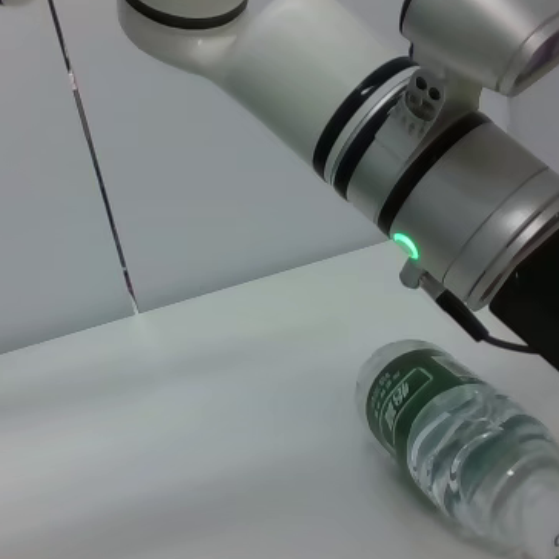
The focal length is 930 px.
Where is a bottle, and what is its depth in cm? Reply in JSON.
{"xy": [484, 461], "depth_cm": 38.9}
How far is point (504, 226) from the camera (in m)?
0.322
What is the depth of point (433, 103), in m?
0.324
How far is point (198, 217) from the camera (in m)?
0.854
